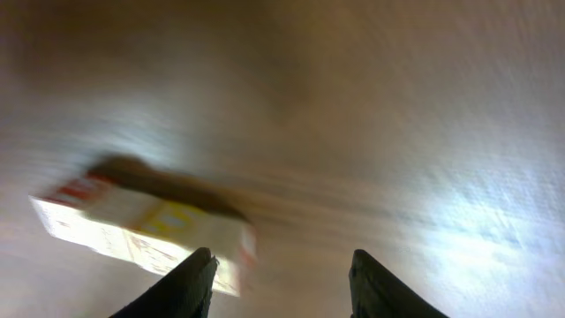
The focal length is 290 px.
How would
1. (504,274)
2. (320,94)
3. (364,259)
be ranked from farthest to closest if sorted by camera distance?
1. (504,274)
2. (320,94)
3. (364,259)

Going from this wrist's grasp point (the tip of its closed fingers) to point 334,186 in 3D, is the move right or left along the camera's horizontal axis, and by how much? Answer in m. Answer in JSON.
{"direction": "right", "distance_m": 0.027}

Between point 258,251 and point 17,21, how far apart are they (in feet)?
0.582

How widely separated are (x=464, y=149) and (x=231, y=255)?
0.120 m

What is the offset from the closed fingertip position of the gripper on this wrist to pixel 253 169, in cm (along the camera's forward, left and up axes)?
(5.6, 1.3, 2.9)

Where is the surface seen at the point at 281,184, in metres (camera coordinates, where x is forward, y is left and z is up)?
(0.151, -0.001, -0.014)

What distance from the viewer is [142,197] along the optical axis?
0.576 ft

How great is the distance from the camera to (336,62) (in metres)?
0.115

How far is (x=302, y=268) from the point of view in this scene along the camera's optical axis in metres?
0.180

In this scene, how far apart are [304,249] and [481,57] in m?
0.128

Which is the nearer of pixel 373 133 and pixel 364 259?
pixel 364 259

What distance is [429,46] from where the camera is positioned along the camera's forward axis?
0.104 m

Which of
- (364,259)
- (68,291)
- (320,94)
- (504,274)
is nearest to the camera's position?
(364,259)

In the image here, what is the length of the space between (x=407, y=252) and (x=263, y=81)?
11.6 cm

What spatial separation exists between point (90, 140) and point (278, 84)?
0.406 feet

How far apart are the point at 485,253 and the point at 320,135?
10.2 cm

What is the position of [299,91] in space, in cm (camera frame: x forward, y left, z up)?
(12.4, -0.9, 2.9)

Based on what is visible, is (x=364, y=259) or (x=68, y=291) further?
(x=68, y=291)

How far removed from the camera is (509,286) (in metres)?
0.147

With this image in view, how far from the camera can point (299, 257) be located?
0.175m

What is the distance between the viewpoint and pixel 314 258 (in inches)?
6.80

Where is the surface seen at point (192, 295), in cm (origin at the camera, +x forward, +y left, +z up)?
(7.5, 2.3, -3.6)

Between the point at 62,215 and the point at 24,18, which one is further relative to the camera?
the point at 62,215

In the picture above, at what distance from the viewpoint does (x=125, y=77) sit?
14.2cm

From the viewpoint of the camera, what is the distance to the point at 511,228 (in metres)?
0.131

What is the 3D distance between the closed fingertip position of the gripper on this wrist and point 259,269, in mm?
105

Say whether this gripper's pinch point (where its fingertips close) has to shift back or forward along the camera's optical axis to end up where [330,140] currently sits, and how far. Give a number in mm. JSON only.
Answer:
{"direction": "forward", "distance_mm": 37}
